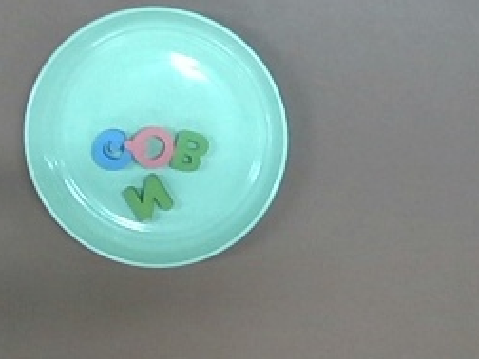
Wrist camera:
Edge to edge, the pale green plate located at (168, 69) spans 0.198 m.
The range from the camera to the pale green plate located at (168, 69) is 0.568 m.
